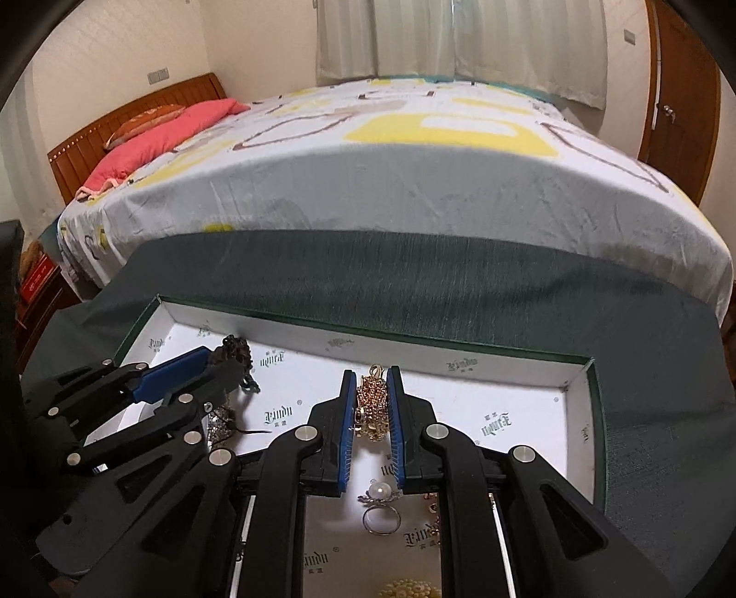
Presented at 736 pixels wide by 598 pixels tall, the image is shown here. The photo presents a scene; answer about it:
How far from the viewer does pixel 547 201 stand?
0.759ft

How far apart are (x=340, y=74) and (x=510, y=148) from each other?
1545 millimetres

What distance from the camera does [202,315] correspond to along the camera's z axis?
0.635ft

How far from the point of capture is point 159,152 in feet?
2.44

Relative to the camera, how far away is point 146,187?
0.40m

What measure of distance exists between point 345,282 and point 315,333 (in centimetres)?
8.7

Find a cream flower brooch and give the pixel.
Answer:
[410,589]

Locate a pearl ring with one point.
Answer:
(381,506)

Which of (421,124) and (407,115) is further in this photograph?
(407,115)

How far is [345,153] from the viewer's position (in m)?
0.27

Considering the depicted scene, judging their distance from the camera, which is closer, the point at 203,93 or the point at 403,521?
the point at 403,521

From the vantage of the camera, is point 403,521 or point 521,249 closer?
point 403,521

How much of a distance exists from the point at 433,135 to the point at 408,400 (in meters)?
0.29

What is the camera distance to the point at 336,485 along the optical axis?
0.06 m

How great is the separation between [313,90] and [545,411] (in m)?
1.69

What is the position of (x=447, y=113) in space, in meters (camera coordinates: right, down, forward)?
(0.129, -0.331, 0.384)

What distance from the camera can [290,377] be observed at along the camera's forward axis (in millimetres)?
174

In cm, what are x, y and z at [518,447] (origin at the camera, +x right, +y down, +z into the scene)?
(4.1, 3.9, 6.4)

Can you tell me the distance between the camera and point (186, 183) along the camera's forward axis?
356 mm
